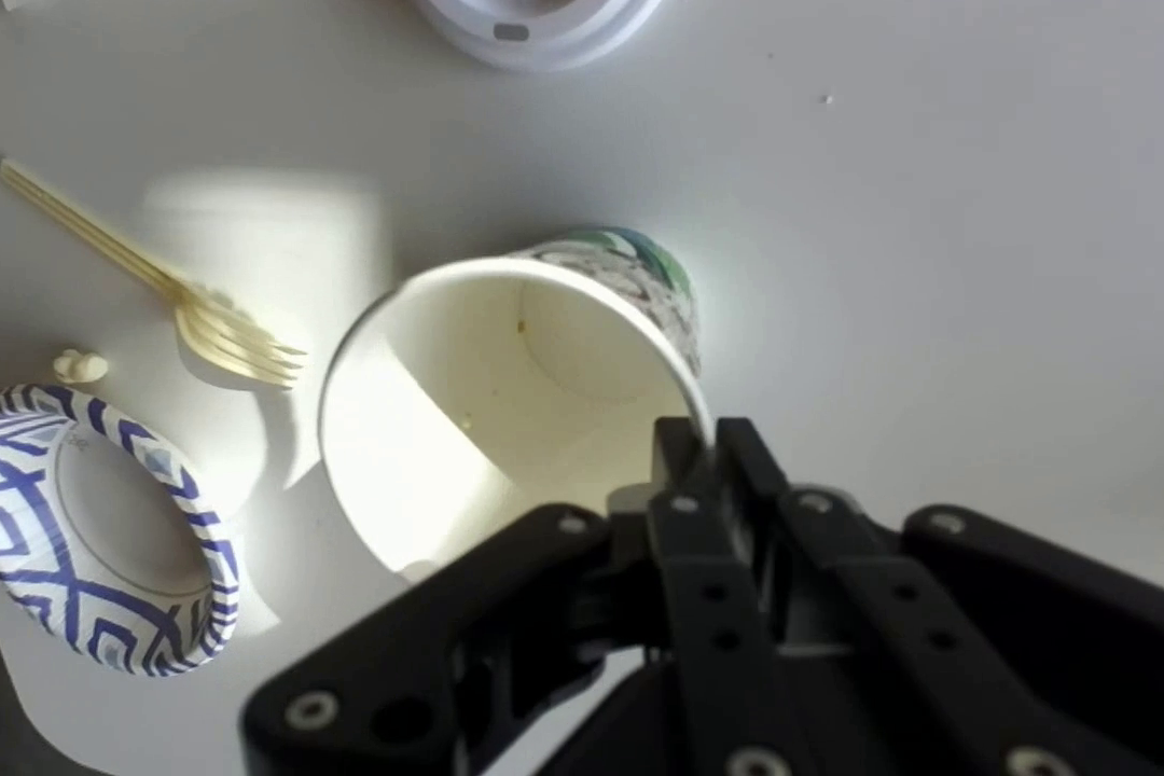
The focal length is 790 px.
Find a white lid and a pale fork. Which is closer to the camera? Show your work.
White lid: at (552, 45), depth ≈ 23.5 cm
Pale fork: at (163, 282), depth ≈ 32.3 cm
Depths: 23.5 < 32.3
Answer: white lid
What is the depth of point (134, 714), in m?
0.461
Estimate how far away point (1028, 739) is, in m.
0.072
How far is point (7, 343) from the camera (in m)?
0.369
